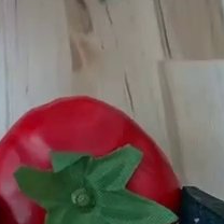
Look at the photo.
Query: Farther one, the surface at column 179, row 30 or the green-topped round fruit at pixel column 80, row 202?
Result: The surface at column 179, row 30.
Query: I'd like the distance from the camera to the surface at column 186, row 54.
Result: ~17.9 centimetres.
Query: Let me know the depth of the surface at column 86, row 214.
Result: ~9.1 centimetres.
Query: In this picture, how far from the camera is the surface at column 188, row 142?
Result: ~16.9 centimetres.
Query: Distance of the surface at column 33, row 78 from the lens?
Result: ~15.2 centimetres.
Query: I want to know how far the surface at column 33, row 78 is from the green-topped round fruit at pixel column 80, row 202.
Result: ~7.7 centimetres.
